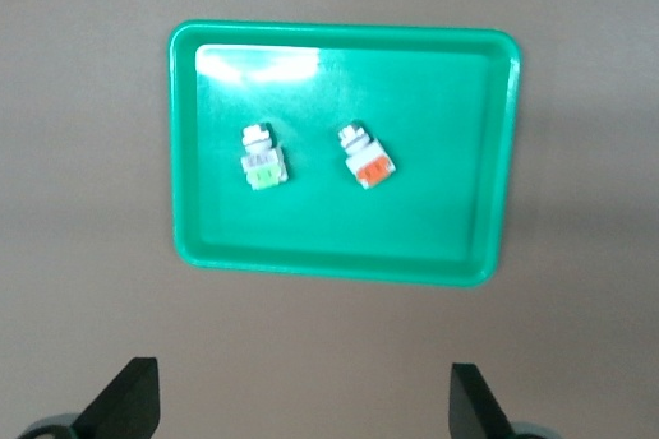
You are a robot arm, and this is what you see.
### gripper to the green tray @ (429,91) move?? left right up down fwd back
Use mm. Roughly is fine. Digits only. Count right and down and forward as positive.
103, -145, 341

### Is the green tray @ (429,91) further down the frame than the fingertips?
no

